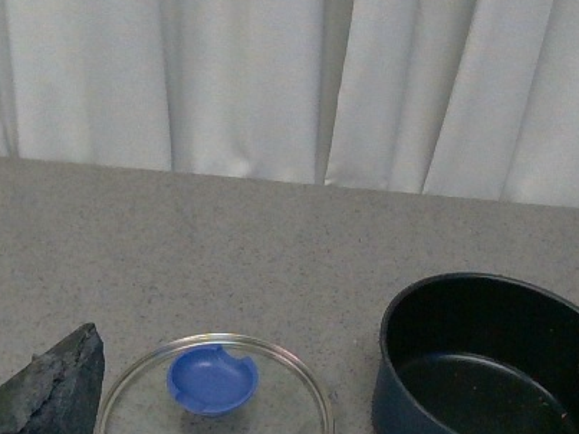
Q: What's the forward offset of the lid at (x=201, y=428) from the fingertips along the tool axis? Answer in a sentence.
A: The forward offset of the lid at (x=201, y=428) from the gripper's fingertips along the tool axis is 21.1 cm.
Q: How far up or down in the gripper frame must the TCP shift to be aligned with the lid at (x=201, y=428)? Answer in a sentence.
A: The up/down move of the end effector in its own frame that lines it up with the lid at (x=201, y=428) is 25.7 cm down.
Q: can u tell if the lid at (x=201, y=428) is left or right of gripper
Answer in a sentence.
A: Compared with the jaws, the lid at (x=201, y=428) is off to the left.
